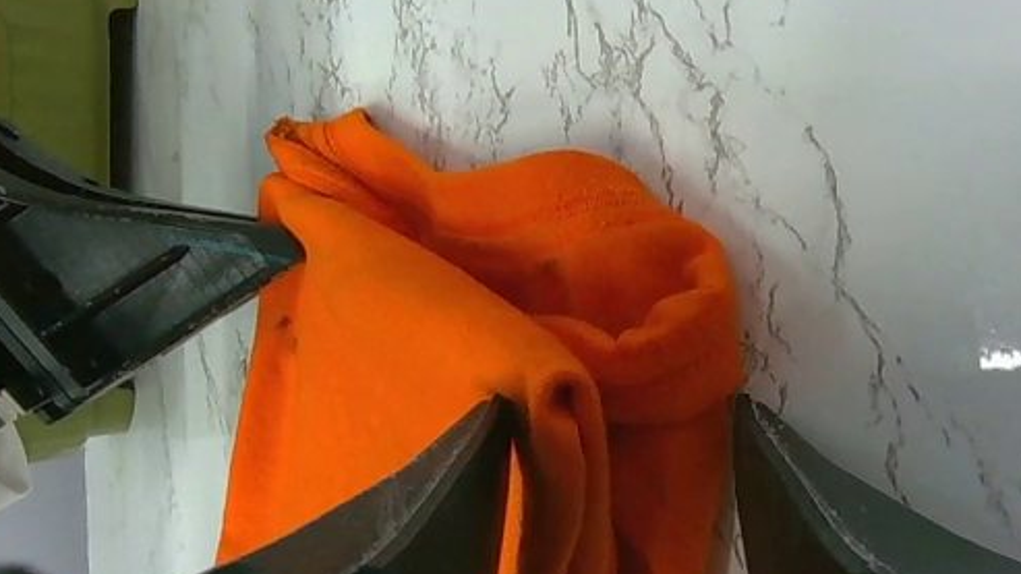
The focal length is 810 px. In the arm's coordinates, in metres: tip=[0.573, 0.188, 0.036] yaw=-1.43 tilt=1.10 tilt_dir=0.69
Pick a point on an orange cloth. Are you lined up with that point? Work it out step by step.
Orange cloth: at (533, 282)
Where the gripper would land, going straight down: (621, 419)
Gap right in the image ≈ -0.031 m
Gap up in the image ≈ 0.027 m
Image right, in the arm's axes = (cos(yaw), sin(yaw)) = (cos(-1.43), sin(-1.43)) = (0.140, -0.990)
Image up, in the arm's axes = (-sin(yaw), cos(yaw)) = (0.990, 0.140)
Move = gap right × image right + gap up × image up = -0.031 × (0.140, -0.990) + 0.027 × (0.990, 0.140) = (0.022, 0.034) m
Goal = tip + move = (0.573, 0.188) + (0.022, 0.034) = (0.595, 0.222) m
Length of the move = √(0.022² + 0.034²) = 0.040 m
Lined up (within 0.02 m)? 0.040 ≥ 0.02, so no
